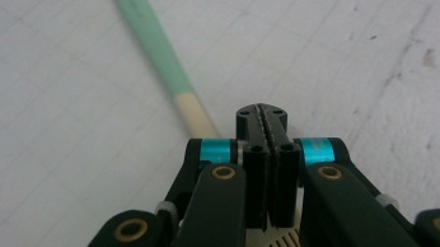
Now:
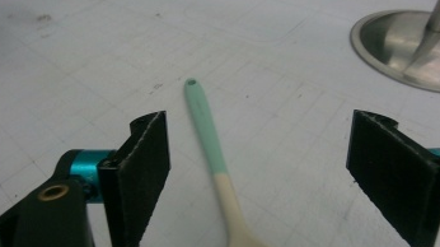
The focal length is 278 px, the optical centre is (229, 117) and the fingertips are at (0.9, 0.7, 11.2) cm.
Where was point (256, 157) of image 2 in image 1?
[214, 77]
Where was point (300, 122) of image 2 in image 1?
[283, 20]
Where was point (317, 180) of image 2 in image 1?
[303, 106]
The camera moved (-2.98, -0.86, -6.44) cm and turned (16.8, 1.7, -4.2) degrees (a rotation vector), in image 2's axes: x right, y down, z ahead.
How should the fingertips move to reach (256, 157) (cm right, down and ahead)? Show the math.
In image 1: (214, 77)
Lens distortion: small
Corrected for the turn = (214, 77) rotated by (-16.8, -1.7, 4.2) degrees = (206, 158)
Parallax in x = 206 - 256 = -50 px
Pixels from centre = 206 - 229 = -23 px
Depth = (focal length * move right - pixels from centre * move ahead) / parallax = (278 * (-2.98) - (-23) * (-6.44)) / (-50) = (-828.44 - 148.12) / (-50) = -976.56 / (-50) = 19.5 cm
Right of the camera = (x - centre x) * depth / focal length = (256 - 229) * 19.5 / 278 = 1.9 cm
Down from the camera = (y - centre y) * depth / focal length = (157 - 117) * 19.5 / 278 = 2.8 cm
From the fingertips = (right, down, depth) - fingertips = (1.9, 2.8, 19.5) - (0.9, 0.7, 11.2) = (1.0, 2.1, 8.3) cm
Between the fingers? no
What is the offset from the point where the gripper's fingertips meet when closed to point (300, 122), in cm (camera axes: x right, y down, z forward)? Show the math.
In image 1: (283, 20)
Lens distortion: small
Corrected for the turn = (283, 20) rotated by (-16.8, -1.7, 4.2) degrees = (275, 109)
Parallax in x = 275 - 300 = -25 px
Pixels from centre = 275 - 229 = 46 px
Depth = (focal length * move right - pixels from centre * move ahead) / parallax = (278 * (-2.98) - 46 * (-6.44)) / (-25) = (-828.44 - (-296.24)) / (-25) = -532.2 / (-25) = 21.3 cm
Right of the camera = (x - centre x) * depth / focal length = (300 - 229) * 21.3 / 278 = 5.4 cm
Down from the camera = (y - centre y) * depth / focal length = (122 - 117) * 21.3 / 278 = 0.4 cm
From the fingertips = (right, down, depth) - fingertips = (5.4, 0.4, 21.3) - (0.9, 0.7, 11.2) = (4.5, -0.3, 10.1) cm
Between the fingers? no
